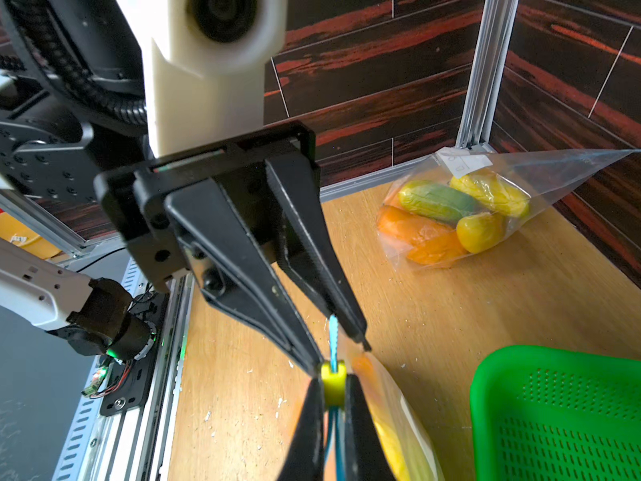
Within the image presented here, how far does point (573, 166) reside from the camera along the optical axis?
337mm

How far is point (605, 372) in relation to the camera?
0.833ft

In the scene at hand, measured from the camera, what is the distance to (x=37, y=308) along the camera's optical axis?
33.6 cm

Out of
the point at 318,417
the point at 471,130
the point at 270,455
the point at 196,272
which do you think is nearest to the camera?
the point at 318,417

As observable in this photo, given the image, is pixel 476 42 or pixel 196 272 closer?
pixel 196 272

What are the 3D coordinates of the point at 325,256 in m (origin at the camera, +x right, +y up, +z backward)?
(0.002, -0.006, -0.109)

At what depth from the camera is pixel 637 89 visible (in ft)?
1.053

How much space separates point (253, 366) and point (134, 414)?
0.195 metres

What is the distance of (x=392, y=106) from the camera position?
0.586 m

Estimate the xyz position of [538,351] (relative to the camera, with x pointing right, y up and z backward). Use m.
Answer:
(0.225, -0.106, -0.273)

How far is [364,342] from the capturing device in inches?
4.03

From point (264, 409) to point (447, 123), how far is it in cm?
67.0

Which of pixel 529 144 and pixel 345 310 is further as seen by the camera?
pixel 529 144

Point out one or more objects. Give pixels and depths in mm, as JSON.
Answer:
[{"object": "yellow slider", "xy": [333, 377], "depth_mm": 86}, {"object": "blue zipper strip", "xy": [333, 332], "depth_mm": 100}]

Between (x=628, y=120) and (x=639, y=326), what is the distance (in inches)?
10.00

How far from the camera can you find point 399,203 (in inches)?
16.97

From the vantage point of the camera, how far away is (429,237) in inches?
15.89

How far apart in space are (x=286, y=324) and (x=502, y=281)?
0.442 meters
